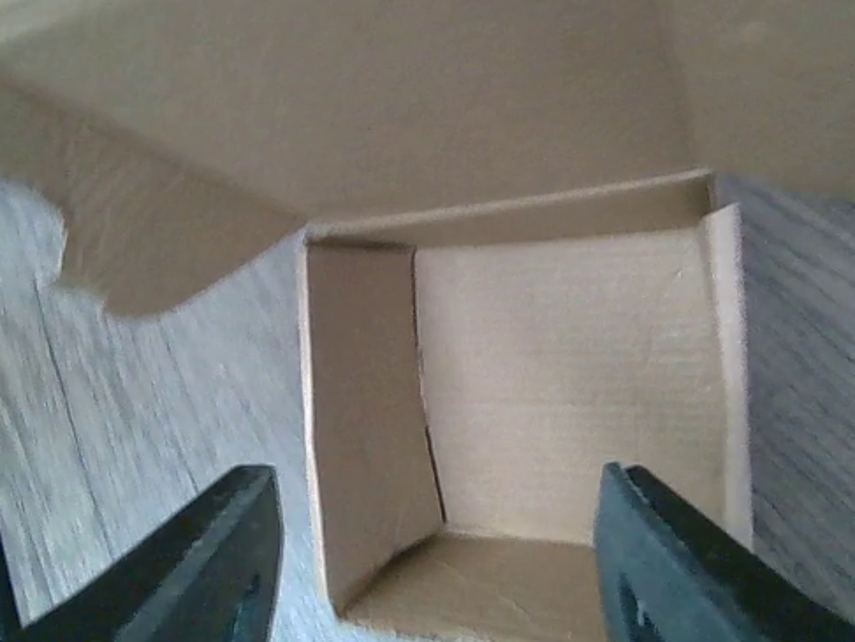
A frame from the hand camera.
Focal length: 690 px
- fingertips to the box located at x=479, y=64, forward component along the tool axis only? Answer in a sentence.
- For the fingertips to be even with the box located at x=479, y=64, the arm must advance 0.035 meters.
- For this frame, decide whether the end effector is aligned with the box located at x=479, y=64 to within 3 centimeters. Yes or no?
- no
